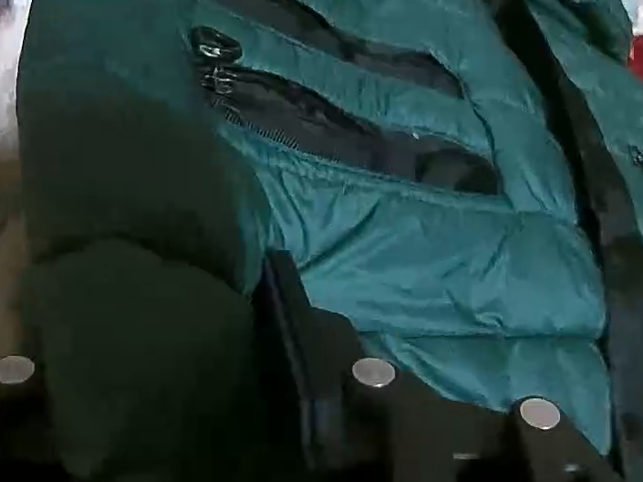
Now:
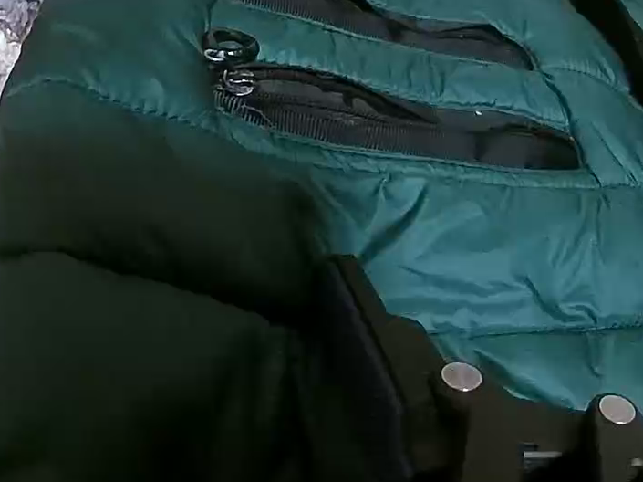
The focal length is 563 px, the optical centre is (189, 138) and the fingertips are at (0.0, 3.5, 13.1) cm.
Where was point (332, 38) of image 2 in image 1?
[296, 52]
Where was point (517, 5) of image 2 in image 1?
[455, 35]
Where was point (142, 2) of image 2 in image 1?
out of view
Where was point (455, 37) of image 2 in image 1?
[399, 62]
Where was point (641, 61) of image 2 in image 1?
[559, 96]
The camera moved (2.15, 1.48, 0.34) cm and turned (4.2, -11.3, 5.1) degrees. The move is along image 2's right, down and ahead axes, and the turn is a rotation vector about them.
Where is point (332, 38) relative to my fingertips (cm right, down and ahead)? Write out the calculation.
In image 1: (296, 52)
Lens distortion: small
Corrected for the turn = (296, 52) rotated by (-4.2, 11.3, -5.1) degrees = (409, 75)
Disparity in x = 409 - 332 = 77 px
Pixels from centre = 409 - 189 = 220 px
Depth = (focal length * move right - pixels from centre * move ahead) / disparity = (563 * 2.15 - 220 * 0.34) / 77 = (1210.45 - 74.8) / 77 = 1135.65 / 77 = 14.7 cm
Right of the camera: about 3.9 cm
Down from the camera: about -2.7 cm
Offset = (right, down, depth) - fingertips = (3.9, -2.7, 14.7) - (0.0, 3.5, 13.1) = (3.9, -6.2, 1.6) cm
Between the fingers? no
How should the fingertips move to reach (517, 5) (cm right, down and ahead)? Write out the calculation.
In image 1: (455, 35)
Lens distortion: too large to triangulate
Depth by eye: about 18.7 cm
Right of the camera: about 12.7 cm
Down from the camera: about -5.1 cm
Offset = (right, down, depth) - fingertips = (12.7, -5.1, 18.7) - (0.0, 3.5, 13.1) = (12.7, -8.6, 5.6) cm
Between the fingers? no
